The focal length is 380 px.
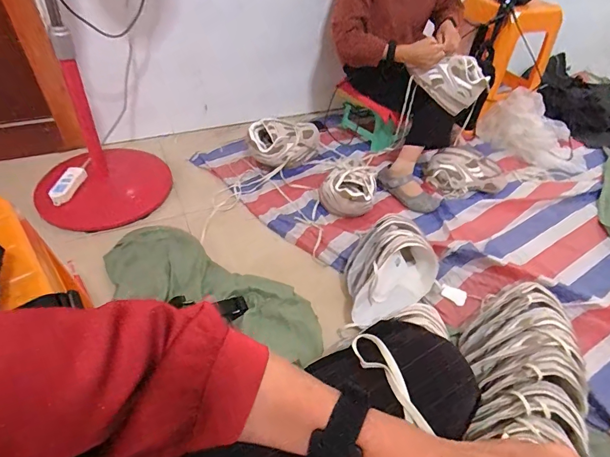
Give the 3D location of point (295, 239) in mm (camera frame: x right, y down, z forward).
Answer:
(-28, 34, 1166)

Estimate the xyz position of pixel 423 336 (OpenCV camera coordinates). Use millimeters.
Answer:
(136, 123, 434)

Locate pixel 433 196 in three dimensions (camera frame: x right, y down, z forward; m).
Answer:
(0.460, -0.114, 1.356)

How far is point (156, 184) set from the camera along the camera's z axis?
1463 mm

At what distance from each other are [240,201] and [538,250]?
3.273ft

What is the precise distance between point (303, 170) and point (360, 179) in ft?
1.105

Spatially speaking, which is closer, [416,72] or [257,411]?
[257,411]

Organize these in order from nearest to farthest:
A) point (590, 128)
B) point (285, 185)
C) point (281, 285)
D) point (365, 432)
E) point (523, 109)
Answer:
1. point (365, 432)
2. point (281, 285)
3. point (285, 185)
4. point (523, 109)
5. point (590, 128)

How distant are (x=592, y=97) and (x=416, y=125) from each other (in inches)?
49.01

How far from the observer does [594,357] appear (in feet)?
3.180

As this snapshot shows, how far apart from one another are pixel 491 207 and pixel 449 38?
0.584 meters

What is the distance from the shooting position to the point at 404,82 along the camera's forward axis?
129.0 cm

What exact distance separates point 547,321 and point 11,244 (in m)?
0.943

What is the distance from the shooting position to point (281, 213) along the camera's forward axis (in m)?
1.273

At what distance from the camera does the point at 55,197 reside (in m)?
1.281

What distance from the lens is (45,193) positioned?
1273 millimetres

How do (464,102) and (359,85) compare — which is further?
(359,85)

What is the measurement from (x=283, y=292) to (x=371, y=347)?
0.586 metres

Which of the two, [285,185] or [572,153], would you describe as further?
[572,153]

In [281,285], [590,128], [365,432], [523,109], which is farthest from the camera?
[590,128]

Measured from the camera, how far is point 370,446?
0.246 metres

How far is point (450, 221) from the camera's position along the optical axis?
125.4 centimetres

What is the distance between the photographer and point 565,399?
0.712 m
